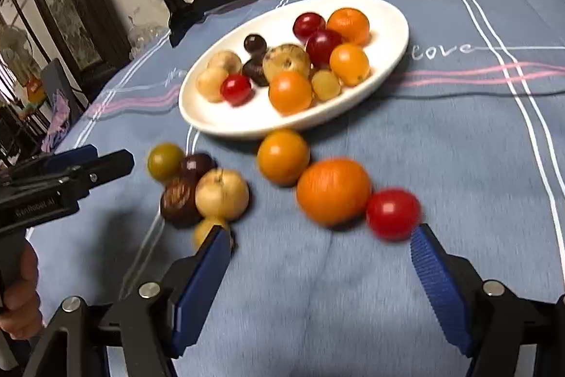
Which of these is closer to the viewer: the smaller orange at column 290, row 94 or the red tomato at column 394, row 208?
the red tomato
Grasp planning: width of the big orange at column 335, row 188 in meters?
0.043 m
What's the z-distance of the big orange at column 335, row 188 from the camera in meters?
0.161 m
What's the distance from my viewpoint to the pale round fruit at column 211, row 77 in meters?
0.294 m
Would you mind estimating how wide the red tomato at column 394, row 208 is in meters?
0.030 m
